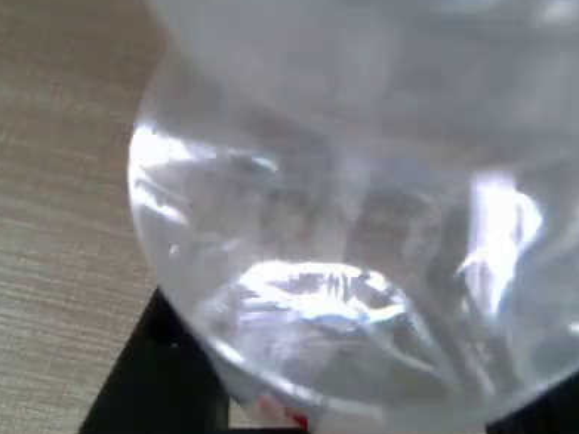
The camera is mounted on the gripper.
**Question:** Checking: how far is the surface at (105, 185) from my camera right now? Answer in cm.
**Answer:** It's roughly 22.1 cm from the lens.

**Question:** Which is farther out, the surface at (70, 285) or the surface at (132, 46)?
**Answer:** The surface at (132, 46) is more distant.

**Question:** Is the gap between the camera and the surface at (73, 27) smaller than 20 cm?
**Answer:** no

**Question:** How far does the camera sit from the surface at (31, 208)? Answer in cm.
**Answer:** The depth is 21.1 cm.

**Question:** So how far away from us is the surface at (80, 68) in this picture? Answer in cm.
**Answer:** Roughly 24.7 cm.

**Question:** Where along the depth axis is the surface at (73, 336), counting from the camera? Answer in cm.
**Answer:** It's 19.0 cm away.

